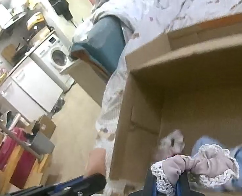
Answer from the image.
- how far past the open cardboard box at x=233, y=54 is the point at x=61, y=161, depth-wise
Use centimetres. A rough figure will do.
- About 148 centimeters.
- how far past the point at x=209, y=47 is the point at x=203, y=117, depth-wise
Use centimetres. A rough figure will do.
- About 7 centimeters.
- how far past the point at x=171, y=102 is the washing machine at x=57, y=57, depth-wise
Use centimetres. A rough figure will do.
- About 262 centimeters.
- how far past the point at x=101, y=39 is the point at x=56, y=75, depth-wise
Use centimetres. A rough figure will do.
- About 221 centimeters.
